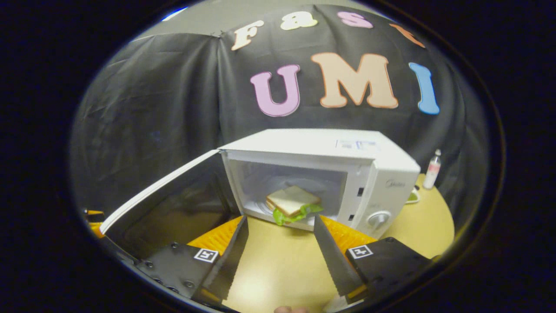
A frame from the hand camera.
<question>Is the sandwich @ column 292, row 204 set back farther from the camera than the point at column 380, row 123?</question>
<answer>No</answer>
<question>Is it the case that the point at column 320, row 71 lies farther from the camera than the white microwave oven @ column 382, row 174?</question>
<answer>Yes</answer>
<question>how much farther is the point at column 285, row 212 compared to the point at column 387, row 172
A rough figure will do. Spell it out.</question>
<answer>Sixteen centimetres</answer>
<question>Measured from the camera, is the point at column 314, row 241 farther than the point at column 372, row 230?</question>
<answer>Yes</answer>
